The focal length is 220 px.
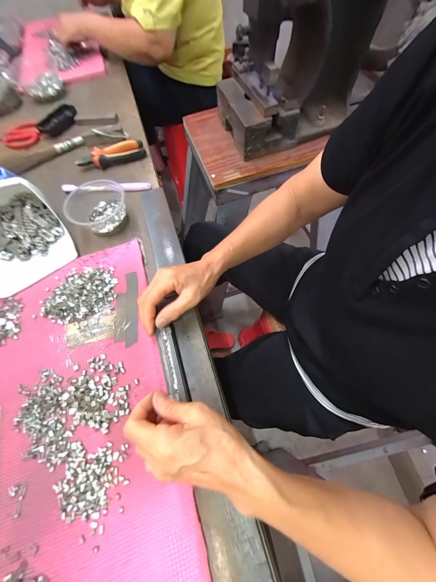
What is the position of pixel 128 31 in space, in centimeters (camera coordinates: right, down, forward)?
(-26.0, -75.7, 63.6)

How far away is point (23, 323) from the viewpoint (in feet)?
1.130

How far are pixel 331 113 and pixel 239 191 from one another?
0.922 ft

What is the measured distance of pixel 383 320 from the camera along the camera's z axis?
0.210 metres

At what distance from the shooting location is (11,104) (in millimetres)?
613

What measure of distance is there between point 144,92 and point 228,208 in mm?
764

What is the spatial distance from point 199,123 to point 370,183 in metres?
0.579

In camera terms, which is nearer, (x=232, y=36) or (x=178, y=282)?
(x=178, y=282)

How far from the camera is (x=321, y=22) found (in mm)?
399

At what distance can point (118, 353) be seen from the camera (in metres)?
0.317

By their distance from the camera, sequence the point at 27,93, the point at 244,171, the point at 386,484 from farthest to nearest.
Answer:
the point at 386,484
the point at 27,93
the point at 244,171

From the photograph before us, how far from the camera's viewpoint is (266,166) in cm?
52.4

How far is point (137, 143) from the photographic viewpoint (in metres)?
0.513

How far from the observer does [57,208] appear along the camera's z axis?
0.437 m

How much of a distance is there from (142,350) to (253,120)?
51.8 centimetres

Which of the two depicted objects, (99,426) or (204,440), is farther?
(99,426)

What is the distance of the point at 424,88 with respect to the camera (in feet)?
0.558

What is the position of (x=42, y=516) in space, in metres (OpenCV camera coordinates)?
(-0.198, 0.254, 0.246)

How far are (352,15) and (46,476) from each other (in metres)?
0.863

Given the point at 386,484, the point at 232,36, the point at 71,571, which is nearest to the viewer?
the point at 71,571

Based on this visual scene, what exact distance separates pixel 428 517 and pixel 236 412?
34.1 cm

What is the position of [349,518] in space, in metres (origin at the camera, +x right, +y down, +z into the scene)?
(0.113, 0.196, 0.189)

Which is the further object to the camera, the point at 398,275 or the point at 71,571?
the point at 71,571
